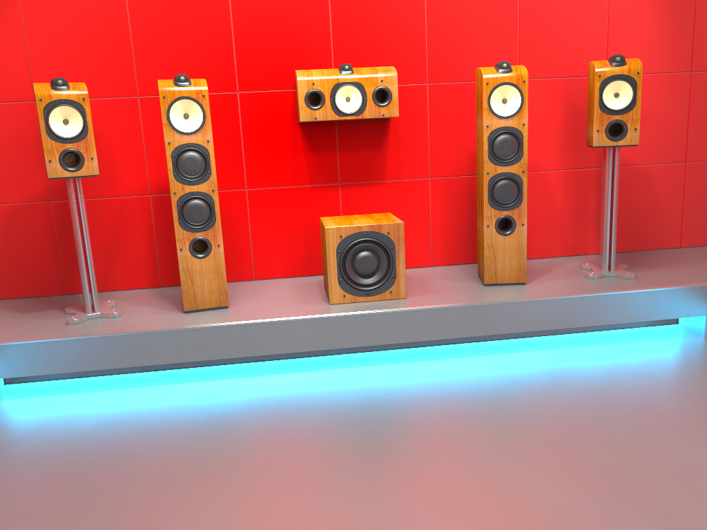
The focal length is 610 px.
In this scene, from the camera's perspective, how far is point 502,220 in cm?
314

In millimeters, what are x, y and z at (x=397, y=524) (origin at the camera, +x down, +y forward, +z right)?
(685, 1618, 116)

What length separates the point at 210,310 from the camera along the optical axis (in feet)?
9.23

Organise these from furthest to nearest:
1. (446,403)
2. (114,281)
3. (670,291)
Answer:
1. (114,281)
2. (670,291)
3. (446,403)

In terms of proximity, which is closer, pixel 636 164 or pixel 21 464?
pixel 21 464

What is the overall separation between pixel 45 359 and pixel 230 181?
126 centimetres

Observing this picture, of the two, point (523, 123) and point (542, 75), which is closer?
point (523, 123)

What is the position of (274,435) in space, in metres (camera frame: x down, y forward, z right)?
(0.59, 2.14, -0.28)

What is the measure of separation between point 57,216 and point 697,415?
9.92 ft

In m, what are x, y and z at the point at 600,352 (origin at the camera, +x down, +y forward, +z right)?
(0.39, 2.73, 1.10)

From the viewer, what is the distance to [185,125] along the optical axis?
104 inches

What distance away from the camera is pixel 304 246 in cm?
336

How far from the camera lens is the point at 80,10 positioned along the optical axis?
299cm

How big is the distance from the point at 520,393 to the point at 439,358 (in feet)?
1.57

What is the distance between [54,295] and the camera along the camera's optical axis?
326 cm

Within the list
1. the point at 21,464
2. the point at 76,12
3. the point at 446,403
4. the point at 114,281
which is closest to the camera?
the point at 21,464

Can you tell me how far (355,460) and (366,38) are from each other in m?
2.18

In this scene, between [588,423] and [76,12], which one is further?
[76,12]

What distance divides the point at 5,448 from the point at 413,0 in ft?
8.94

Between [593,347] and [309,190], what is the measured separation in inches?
64.0

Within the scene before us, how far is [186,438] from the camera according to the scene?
7.04 ft

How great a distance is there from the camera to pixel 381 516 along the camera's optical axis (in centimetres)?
165

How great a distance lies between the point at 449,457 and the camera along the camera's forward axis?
6.33ft
